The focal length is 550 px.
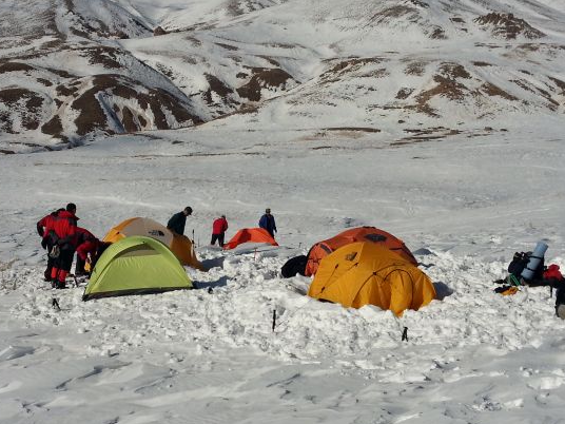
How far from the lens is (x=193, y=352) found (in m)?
8.85

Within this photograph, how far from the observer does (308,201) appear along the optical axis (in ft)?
89.4

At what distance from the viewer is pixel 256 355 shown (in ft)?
28.7

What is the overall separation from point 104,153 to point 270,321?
4536 centimetres

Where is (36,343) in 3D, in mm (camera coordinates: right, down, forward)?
(-4300, 2290, 9293)

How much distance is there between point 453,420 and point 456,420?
0.03m

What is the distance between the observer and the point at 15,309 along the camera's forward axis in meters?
11.0

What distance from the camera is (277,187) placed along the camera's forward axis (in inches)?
1204

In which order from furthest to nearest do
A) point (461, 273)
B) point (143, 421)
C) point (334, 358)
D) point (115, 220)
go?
point (115, 220) → point (461, 273) → point (334, 358) → point (143, 421)

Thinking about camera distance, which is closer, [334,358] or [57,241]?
[334,358]

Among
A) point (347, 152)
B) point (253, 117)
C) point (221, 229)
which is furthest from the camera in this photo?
point (253, 117)

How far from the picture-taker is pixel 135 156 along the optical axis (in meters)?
48.0

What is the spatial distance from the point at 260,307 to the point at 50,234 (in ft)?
19.1

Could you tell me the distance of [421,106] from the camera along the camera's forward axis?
76795 mm

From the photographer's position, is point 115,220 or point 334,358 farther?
point 115,220

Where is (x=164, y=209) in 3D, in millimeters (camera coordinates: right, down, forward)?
(-5747, -123, 26314)

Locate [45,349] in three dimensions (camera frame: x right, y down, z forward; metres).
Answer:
(-4.02, 2.33, 9.04)

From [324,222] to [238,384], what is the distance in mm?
15541

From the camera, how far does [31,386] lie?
25.2 feet

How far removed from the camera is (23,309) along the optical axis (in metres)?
11.0

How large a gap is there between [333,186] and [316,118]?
44.7 m

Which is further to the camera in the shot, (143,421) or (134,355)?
(134,355)

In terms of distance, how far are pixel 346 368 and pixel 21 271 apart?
9.89 meters
